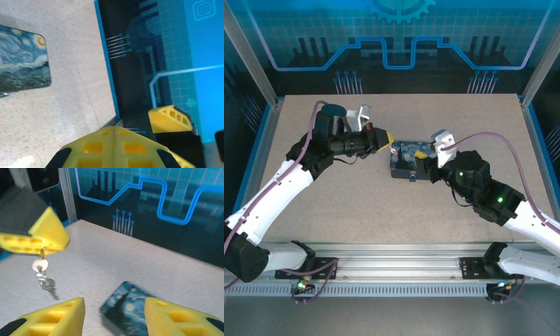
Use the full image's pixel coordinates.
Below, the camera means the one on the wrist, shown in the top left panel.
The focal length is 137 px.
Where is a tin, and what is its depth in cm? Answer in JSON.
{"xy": [21, 63], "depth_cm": 28.0}
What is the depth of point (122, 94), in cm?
79.4
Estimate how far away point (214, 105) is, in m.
0.599
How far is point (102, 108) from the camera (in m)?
0.655
